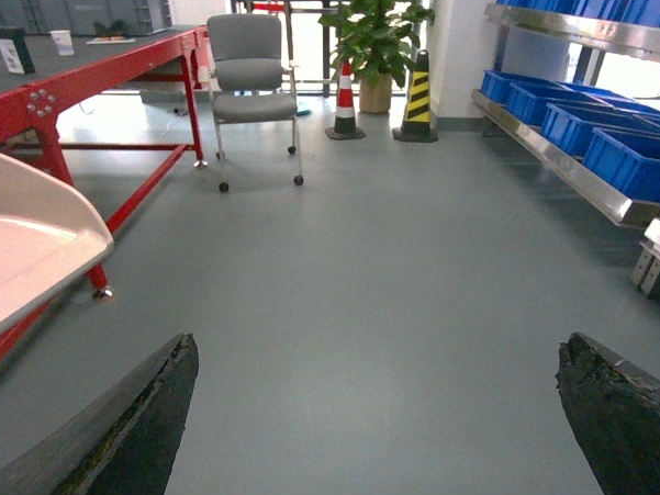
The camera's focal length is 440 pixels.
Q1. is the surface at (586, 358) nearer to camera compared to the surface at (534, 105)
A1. yes

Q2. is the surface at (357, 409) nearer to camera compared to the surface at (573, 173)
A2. yes

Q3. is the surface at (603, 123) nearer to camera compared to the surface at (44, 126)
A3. no

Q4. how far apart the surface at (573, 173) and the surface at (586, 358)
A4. 2.22 metres

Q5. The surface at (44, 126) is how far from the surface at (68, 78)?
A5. 0.23 metres

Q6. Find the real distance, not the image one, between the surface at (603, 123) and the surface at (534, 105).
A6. 0.37 metres

